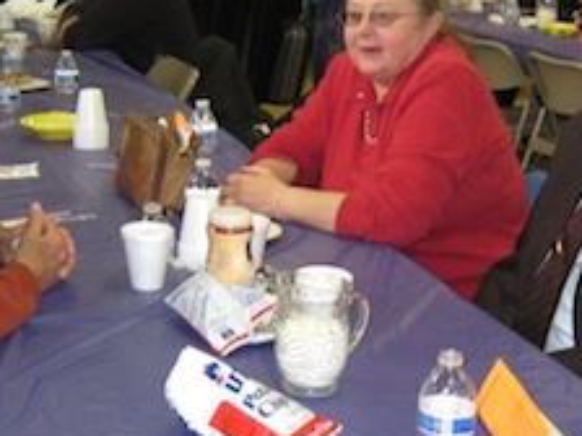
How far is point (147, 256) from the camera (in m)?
2.30
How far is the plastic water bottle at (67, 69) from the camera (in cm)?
441.6
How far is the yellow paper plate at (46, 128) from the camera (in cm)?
362.7
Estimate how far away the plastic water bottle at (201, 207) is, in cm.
243.2
